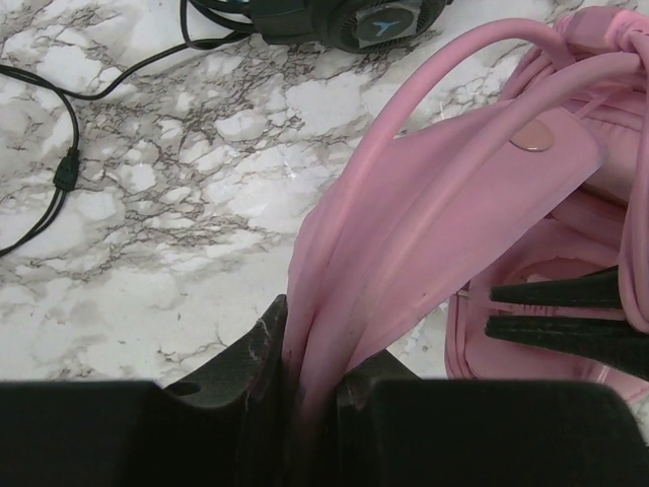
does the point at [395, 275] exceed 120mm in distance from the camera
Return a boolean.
false
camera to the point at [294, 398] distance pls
92mm
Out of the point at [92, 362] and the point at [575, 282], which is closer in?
the point at [575, 282]
